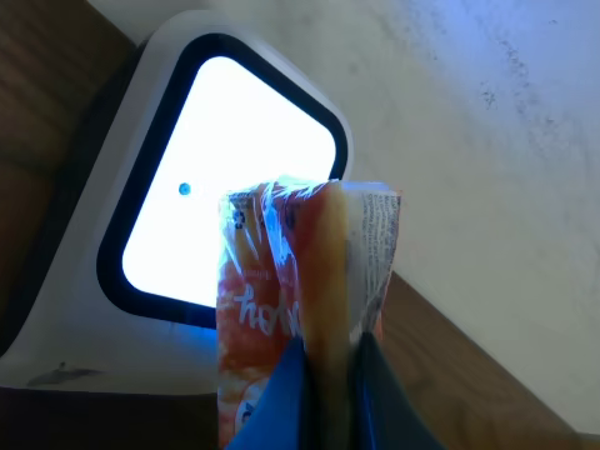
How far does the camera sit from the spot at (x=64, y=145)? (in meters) Roughly 0.17 m.
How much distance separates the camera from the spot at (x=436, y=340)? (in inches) Around 14 in.
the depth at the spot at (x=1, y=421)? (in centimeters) Depth: 14 cm.
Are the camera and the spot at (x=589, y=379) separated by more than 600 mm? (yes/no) No.
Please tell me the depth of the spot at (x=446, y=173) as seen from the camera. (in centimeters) The depth is 22 cm.
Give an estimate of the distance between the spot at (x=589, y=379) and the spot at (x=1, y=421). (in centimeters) That's roughly 52 cm.
